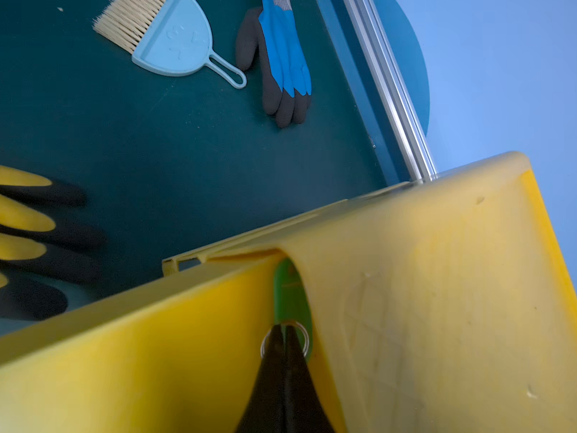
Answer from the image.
the spot at (411, 163) depth (cm): 42
the spot at (375, 59) depth (cm): 41
the spot at (540, 47) depth (cm): 31
the spot at (500, 383) depth (cm): 11
the spot at (4, 197) depth (cm): 16
the spot at (417, 319) depth (cm): 9
depth to the spot at (327, 82) (cm): 44
